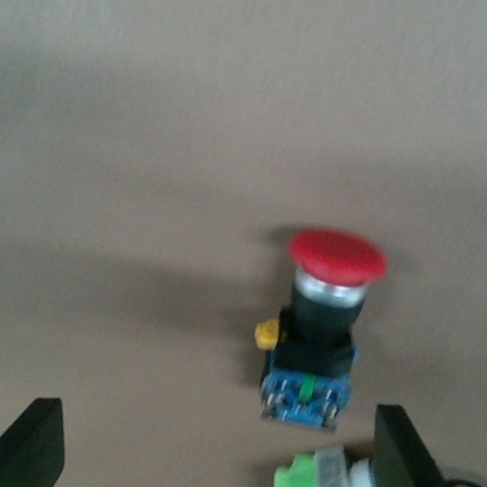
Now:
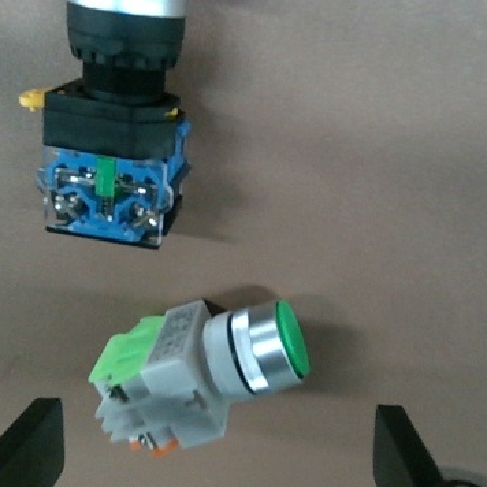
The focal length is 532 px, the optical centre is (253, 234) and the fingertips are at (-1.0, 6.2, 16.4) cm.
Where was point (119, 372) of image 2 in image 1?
out of view
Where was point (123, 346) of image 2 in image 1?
[290, 481]
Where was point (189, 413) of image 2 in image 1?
out of view
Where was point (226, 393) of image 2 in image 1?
out of view
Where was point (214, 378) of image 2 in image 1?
out of view
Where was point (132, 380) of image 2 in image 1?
out of view
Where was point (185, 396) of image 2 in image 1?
out of view
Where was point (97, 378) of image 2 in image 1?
out of view
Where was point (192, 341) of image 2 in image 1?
out of view
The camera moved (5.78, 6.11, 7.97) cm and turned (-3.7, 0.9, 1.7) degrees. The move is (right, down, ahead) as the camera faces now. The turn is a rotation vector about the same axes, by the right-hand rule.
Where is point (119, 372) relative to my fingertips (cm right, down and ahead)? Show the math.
Same point in image 1: out of view, so can't triangulate
Depth: about 15.5 cm
Right of the camera = (x - centre x) * depth / focal length = (119 - 253) * 15.5 / 532 = -3.9 cm
Down from the camera = (y - centre y) * depth / focal length = (372 - 234) * 15.5 / 532 = 4.0 cm
From the fingertips = (right, down, depth) - fingertips = (-3.9, 4.0, 15.5) - (-1.0, 6.2, 16.4) = (-2.9, -2.2, -0.9) cm
Would the fingertips close on that exact spot? no
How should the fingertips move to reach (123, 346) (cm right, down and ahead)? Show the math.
Same point in image 1: (290, 481)
Lens distortion: small
With the camera's turn undone = (290, 481) rotated by (3.7, -0.9, -1.7) degrees = (287, 439)
Shift in x = 287 - 123 = 164 px
Pixels from centre = 287 - 253 = 34 px
Depth = (focal length * move right - pixels from centre * move ahead) / shift = (532 * 5.78 - 34 * 7.97) / 164 = (3074.96 - 270.98) / 164 = 2803.98 / 164 = 17.1 cm
Right of the camera = (x - centre x) * depth / focal length = (123 - 253) * 17.1 / 532 = -4.2 cm
Down from the camera = (y - centre y) * depth / focal length = (346 - 234) * 17.1 / 532 = 3.6 cm
From the fingertips = (right, down, depth) - fingertips = (-4.2, 3.6, 17.1) - (-1.0, 6.2, 16.4) = (-3.2, -2.6, 0.7) cm
Would the fingertips close on that exact spot? no
